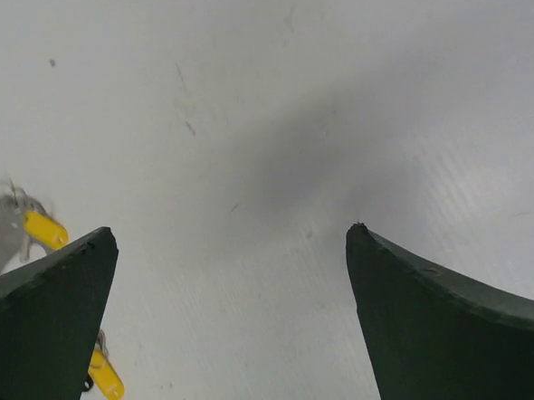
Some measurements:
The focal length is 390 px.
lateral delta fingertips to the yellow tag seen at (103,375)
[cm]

left: 11.0 cm

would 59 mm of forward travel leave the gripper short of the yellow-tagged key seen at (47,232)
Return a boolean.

true

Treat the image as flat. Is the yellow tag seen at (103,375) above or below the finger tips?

below

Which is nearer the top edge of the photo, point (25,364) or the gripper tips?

the gripper tips

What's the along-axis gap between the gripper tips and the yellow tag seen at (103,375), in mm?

5 mm

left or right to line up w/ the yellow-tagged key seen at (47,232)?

left

